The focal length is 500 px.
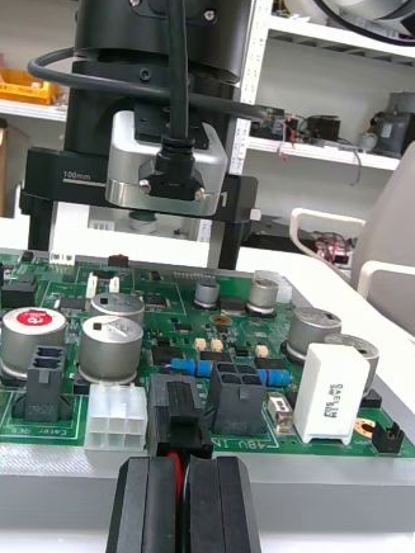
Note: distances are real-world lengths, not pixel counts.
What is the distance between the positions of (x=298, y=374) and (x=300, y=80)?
2.75 metres

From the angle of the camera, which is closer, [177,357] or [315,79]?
[177,357]

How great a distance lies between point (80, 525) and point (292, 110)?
2809 mm

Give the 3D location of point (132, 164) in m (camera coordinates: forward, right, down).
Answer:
(0.164, -0.025, -0.038)

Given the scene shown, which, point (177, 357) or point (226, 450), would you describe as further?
point (177, 357)

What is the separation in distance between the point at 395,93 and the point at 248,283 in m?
2.76

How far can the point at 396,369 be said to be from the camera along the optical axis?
0.53m

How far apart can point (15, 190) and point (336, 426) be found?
8.400 feet

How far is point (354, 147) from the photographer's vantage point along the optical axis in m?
2.59

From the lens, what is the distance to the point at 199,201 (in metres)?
0.16

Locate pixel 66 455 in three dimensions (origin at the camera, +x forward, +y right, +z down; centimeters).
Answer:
(11.8, -3.3, 4.2)

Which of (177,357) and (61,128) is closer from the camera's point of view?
(177,357)

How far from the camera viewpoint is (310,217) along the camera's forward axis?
156.5 cm

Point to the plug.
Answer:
[179,421]

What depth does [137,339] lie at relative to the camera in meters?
0.15

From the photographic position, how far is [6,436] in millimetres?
120

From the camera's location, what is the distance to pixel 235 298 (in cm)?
22.9

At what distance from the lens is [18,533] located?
118mm
